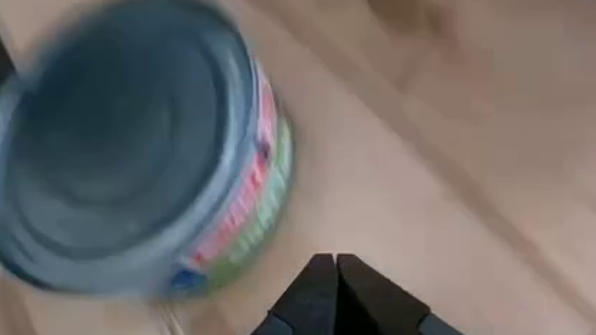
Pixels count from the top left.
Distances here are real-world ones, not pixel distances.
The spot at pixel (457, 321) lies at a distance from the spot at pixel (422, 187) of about 3.5 cm.
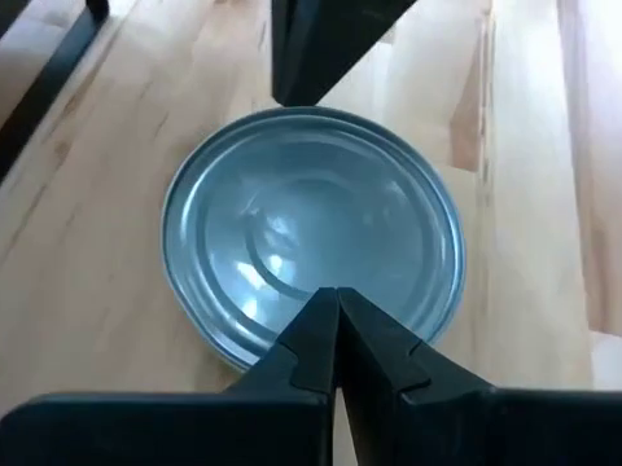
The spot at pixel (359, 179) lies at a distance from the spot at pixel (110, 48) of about 11.1 cm.
